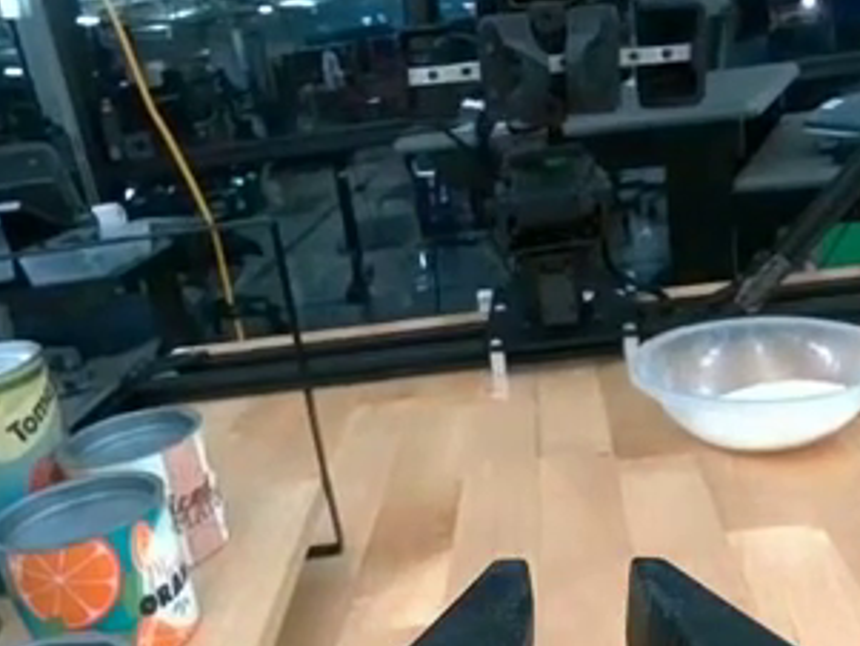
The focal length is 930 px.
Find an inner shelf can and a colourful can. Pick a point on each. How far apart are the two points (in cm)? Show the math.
Inner shelf can: pixel (147, 441), depth ≈ 40.8 cm
Colourful can: pixel (84, 538), depth ≈ 34.0 cm
Gap in the image plane ≈ 3.5 cm
Depth gap = 40.8 - 34.0 = 6.8 cm
Total distance = √(gap in the image plane² + depth gap²) = √(3.5² + 6.8²) = 7.6 cm
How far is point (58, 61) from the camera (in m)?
3.253
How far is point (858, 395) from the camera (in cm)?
50.2
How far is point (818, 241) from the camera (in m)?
0.717
